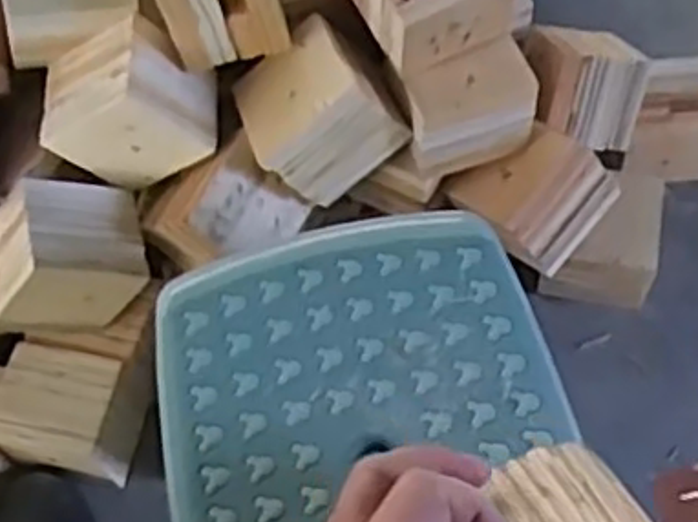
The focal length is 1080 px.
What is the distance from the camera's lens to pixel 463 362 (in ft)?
2.02

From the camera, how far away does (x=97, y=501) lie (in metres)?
0.91

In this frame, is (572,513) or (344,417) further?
(344,417)

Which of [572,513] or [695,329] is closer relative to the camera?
[572,513]

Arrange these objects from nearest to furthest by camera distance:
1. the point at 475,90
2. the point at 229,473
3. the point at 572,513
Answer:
the point at 572,513
the point at 229,473
the point at 475,90

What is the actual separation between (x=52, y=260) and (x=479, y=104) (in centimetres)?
34.4

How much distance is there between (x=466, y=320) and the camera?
0.63 m

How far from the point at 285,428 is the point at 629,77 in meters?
0.50

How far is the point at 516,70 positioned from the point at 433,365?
29.2 cm

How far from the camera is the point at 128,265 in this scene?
33.70 inches

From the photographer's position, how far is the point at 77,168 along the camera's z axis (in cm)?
86.1

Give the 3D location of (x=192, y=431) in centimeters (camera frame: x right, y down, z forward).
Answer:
(-8.7, 9.5, 60.5)

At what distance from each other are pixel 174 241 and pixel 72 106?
0.13 m

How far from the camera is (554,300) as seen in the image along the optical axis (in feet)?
3.16

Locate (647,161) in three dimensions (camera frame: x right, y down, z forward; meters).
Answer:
(0.269, -0.090, 0.964)

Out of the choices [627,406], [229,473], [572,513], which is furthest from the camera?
[627,406]

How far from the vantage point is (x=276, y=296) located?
25.48 inches

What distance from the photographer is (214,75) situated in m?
0.85

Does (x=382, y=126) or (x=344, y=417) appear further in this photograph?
(x=382, y=126)

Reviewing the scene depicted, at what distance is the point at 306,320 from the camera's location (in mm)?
638

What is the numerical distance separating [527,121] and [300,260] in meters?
0.25

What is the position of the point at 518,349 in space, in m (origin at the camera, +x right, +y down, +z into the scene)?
(0.096, 0.050, 0.615)

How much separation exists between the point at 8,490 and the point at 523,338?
0.49 m
